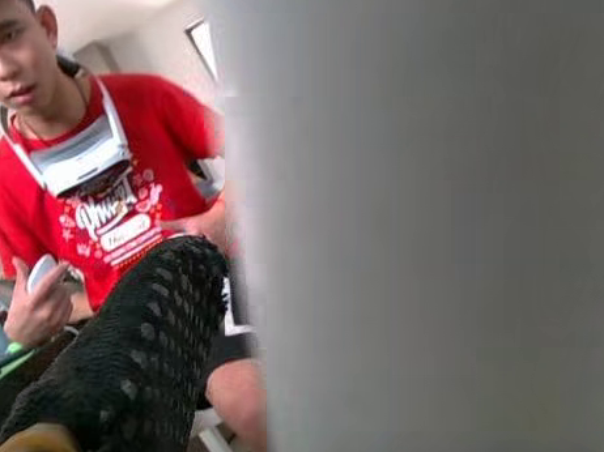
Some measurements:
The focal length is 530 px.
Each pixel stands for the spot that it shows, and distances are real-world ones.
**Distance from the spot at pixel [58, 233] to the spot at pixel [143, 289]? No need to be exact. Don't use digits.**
Ninety-nine centimetres

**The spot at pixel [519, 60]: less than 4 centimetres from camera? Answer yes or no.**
No

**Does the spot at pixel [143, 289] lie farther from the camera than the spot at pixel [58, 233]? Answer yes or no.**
No

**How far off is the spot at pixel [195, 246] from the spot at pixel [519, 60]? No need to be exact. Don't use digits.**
Six centimetres

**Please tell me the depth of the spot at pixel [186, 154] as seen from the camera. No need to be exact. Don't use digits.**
One hundred four centimetres

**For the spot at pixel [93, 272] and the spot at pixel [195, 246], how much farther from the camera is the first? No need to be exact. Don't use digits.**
Ninety centimetres

